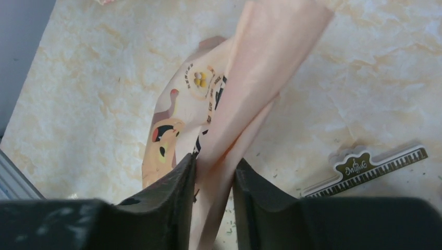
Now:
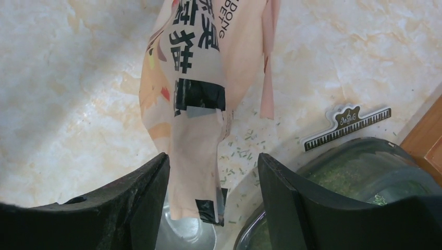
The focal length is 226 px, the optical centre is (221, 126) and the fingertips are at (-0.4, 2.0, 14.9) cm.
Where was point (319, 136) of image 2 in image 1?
[322, 189]
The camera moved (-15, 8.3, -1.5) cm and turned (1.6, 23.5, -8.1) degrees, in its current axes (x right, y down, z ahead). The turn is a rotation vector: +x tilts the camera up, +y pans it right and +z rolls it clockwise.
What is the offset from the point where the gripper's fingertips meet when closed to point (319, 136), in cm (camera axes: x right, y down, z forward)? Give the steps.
Match in image 1: (322, 189)
Lens distortion: small
Corrected for the turn = (322, 189) rotated by (-1.6, -23.5, 8.1) degrees = (215, 197)
Parallax in x = 215 − 319 = -104 px
Pixels from centre = 215 − 221 = -6 px
Depth = (focal length × move right − pixels from centre × move ahead) / parallax = (226 × (-15) − (-6) × (-1.5)) / (-104) = (-3390 − 9) / (-104) = -3399 / (-104) = 32.7 cm
Right of the camera = (x − centre x) × depth / focal length = (319 − 221) × 32.7 / 226 = 14.2 cm
Down from the camera = (y − centre y) × depth / focal length = (136 − 126) × 32.7 / 226 = 1.4 cm
Offset = (right, down, depth) − fingertips = (14.2, 1.4, 32.7) − (-0.4, 2.0, 14.9) = (14.6, -0.6, 17.8) cm
Between the fingers? no
